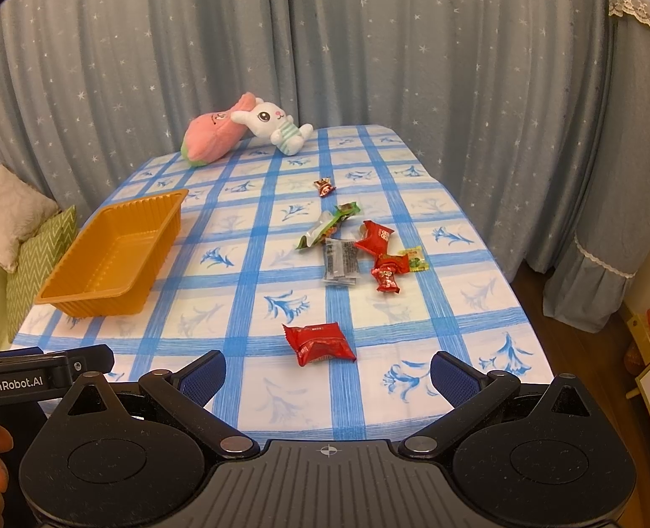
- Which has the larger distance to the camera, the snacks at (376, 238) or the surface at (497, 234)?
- It's the surface at (497, 234).
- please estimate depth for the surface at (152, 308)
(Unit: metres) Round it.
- Roughly 0.39 m from the viewpoint.
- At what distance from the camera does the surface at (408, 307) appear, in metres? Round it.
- I'd estimate 0.36 m.
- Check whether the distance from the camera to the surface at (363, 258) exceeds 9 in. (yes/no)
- Yes
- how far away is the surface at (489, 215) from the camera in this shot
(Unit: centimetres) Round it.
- The surface at (489, 215) sits about 122 cm away.
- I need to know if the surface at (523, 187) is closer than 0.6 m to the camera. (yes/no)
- No
